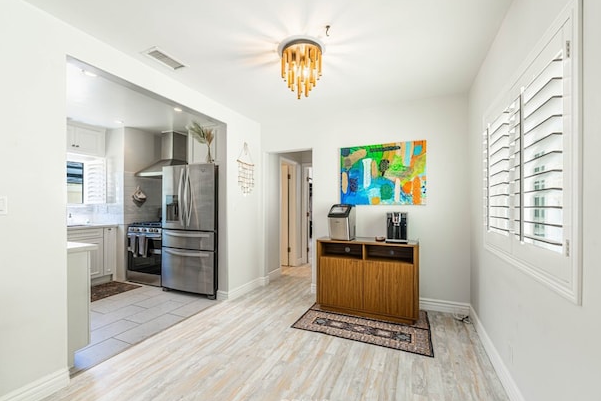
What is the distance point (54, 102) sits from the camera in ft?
6.10

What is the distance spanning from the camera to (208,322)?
2.94 metres

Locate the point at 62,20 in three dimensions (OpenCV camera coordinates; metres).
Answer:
(-1.61, -1.21, 1.89)

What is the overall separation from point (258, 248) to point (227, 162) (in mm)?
1404

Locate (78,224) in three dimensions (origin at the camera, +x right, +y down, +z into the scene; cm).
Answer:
(-351, 38, 442)

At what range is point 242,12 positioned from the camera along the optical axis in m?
1.84

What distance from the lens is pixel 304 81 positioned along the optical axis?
7.58ft

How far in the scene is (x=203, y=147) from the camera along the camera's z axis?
4.11m

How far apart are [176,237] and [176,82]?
79.3 inches

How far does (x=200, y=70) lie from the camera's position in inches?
103

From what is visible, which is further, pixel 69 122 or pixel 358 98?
pixel 69 122

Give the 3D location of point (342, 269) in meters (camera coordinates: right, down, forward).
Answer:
(0.46, 0.77, 3.20)

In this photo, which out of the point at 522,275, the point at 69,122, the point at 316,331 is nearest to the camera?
the point at 522,275

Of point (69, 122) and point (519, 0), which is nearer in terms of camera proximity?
point (519, 0)

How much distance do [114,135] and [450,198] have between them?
511 centimetres

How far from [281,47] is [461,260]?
113 inches

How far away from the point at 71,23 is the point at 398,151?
10.6 ft

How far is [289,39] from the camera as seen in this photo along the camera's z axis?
2115mm

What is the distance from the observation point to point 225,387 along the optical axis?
1905mm

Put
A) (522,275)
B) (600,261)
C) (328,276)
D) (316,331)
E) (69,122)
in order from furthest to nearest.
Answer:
(69,122) → (328,276) → (316,331) → (522,275) → (600,261)

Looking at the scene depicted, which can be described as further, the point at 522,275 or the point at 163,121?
the point at 163,121

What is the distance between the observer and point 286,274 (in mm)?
4992

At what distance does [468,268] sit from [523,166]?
196cm
